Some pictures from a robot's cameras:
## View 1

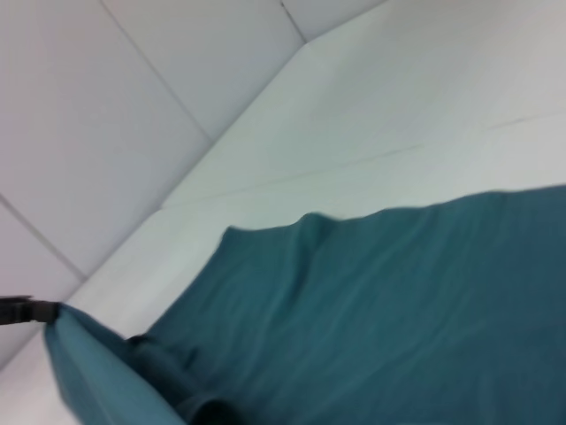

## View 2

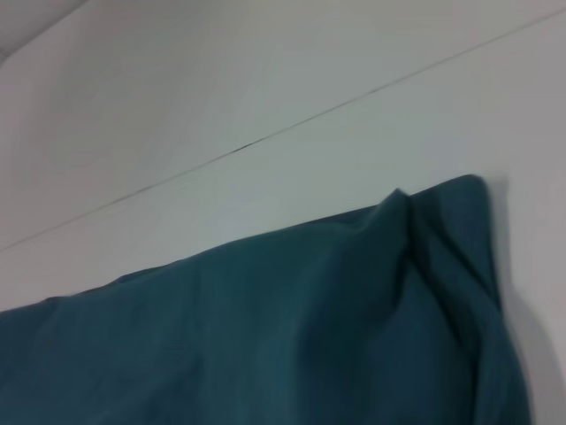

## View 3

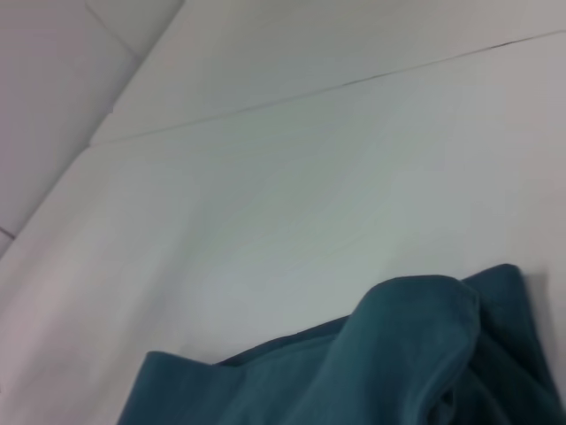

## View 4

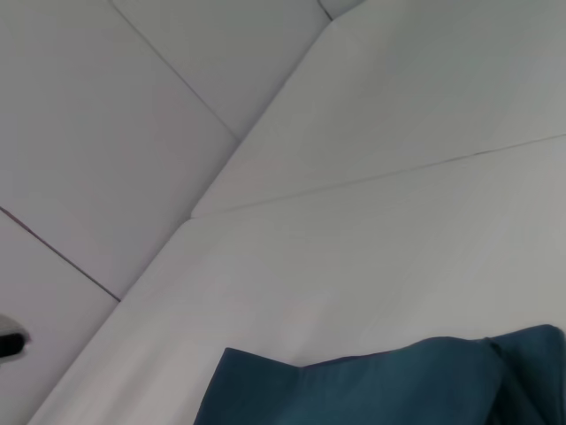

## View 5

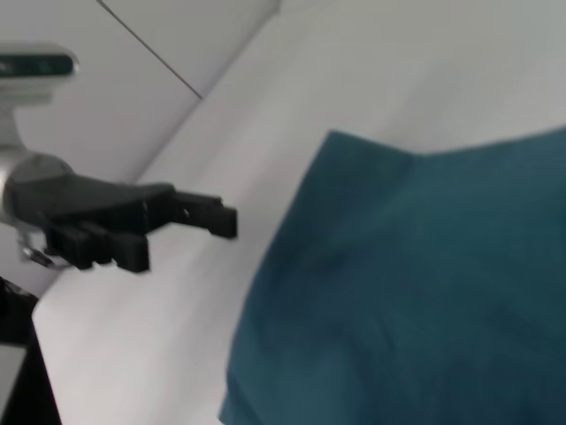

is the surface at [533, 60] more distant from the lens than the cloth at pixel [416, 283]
yes
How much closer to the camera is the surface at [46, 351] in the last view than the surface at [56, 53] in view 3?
20.9 cm
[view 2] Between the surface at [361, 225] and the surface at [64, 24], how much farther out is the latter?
72.1 cm
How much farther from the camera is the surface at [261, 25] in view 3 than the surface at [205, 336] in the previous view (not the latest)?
13.3 cm
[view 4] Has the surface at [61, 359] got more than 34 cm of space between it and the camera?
yes
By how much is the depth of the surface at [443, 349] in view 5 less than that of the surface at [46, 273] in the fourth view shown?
54.6 cm
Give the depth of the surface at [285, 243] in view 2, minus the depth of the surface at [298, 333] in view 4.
-18.2 cm
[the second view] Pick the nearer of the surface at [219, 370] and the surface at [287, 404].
the surface at [287, 404]
